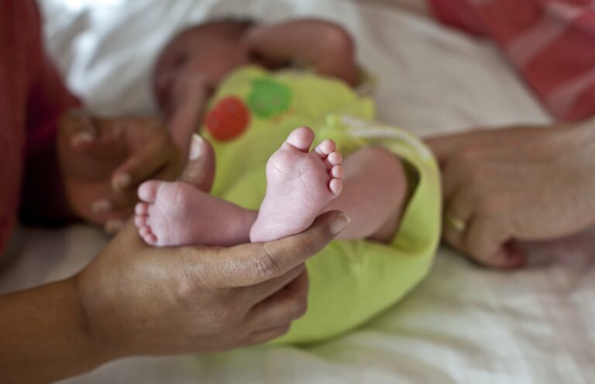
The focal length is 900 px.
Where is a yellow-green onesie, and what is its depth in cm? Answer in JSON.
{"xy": [352, 127], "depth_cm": 78.3}
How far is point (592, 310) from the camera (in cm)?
77.8
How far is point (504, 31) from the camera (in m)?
1.088
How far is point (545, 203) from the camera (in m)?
0.788
